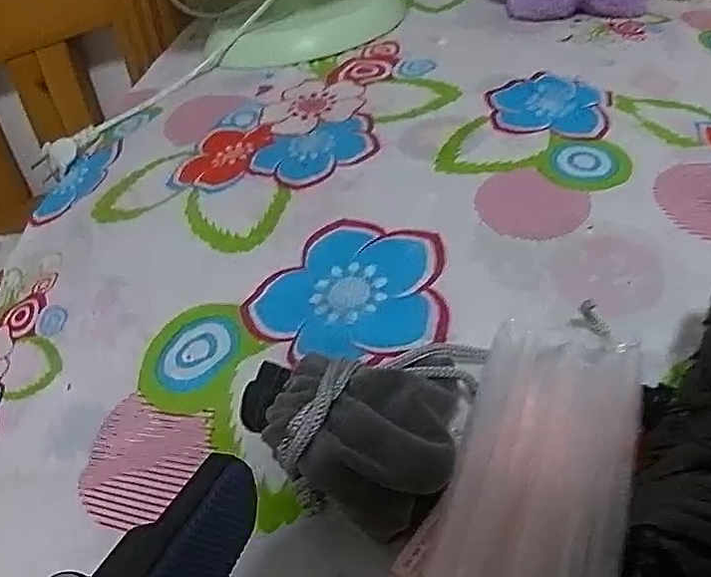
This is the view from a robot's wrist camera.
- pixel [562, 364] z distance from camera (millimeters): 182
- pixel [498, 394] depth estimate (millimeters): 179
- pixel [672, 255]-to-pixel [142, 8] depth gap (millimeters): 321
